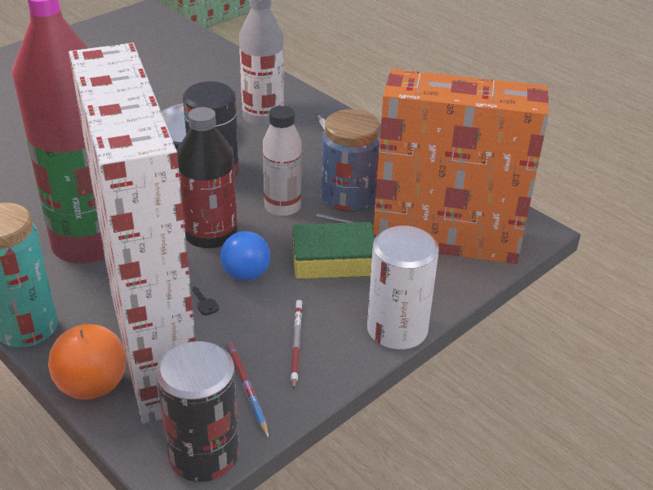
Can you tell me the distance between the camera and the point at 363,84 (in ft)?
9.653

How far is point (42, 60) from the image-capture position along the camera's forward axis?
88.8 centimetres

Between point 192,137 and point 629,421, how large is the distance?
1.264 m

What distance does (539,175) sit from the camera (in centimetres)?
255.4

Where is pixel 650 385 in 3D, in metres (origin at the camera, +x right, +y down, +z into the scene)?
(0.708, 0.305, 1.936)

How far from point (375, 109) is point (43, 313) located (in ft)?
6.628

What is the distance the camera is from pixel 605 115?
2822 millimetres

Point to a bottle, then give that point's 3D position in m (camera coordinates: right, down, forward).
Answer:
[282, 163], at (-0.054, -0.098, 1.071)

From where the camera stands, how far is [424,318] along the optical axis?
3.026 ft

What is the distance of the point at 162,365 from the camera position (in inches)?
29.68

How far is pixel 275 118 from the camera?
3.424 ft

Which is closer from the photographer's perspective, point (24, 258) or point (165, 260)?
point (165, 260)

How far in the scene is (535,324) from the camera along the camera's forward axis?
6.806 ft

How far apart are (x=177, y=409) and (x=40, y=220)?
0.459 meters

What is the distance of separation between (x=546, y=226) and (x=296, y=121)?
401 mm

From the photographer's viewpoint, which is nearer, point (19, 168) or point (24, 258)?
point (24, 258)

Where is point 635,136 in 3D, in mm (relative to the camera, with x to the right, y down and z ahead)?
(950, -332, 2728)

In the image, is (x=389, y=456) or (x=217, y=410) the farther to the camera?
(x=389, y=456)
